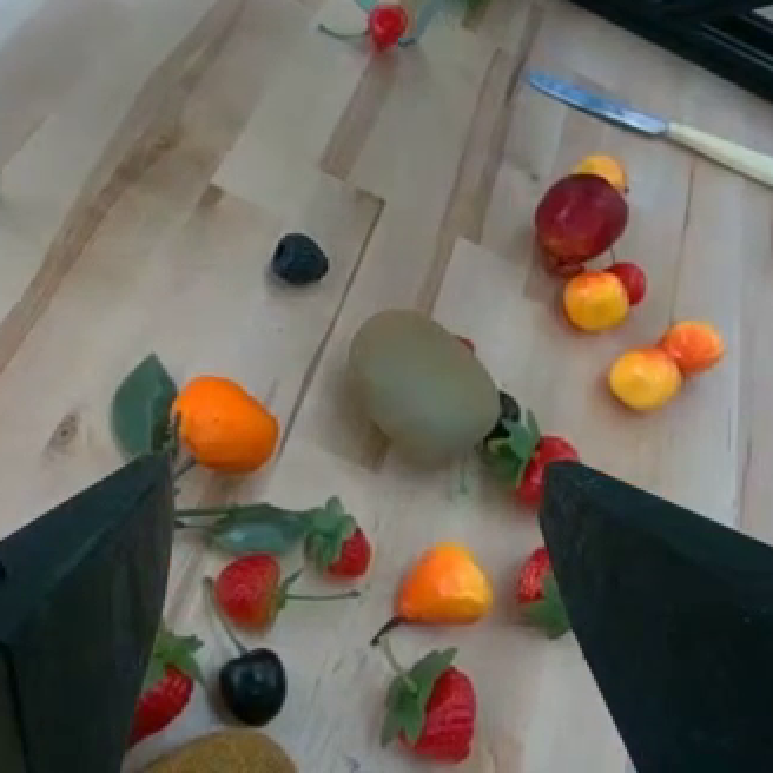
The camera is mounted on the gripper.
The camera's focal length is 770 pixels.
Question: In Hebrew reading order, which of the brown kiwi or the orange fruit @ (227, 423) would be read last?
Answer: the orange fruit

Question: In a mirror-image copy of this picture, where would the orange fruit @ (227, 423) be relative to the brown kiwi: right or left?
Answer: right

